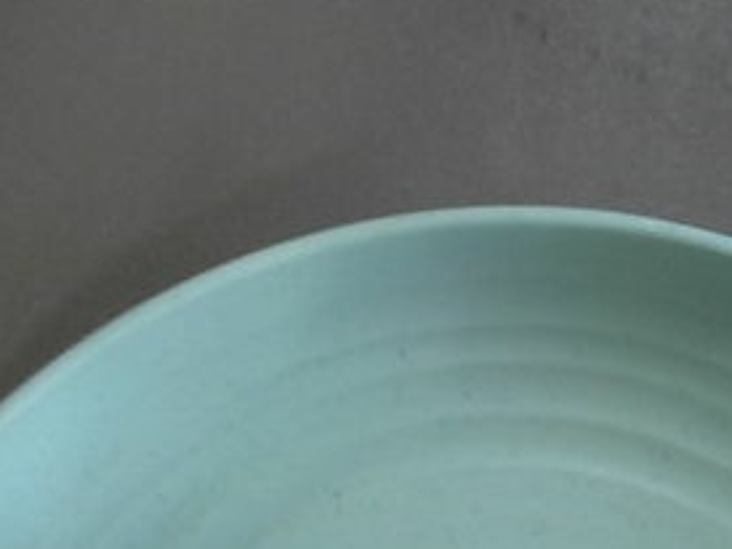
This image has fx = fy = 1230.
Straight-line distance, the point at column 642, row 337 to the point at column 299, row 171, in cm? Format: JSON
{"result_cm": 7}
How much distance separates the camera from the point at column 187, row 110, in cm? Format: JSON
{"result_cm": 22}
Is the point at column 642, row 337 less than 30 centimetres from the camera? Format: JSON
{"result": true}
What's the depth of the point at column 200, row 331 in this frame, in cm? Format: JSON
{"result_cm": 19}
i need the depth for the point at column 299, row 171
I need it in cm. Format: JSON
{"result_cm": 21}
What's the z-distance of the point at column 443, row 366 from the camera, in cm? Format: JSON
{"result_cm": 20}
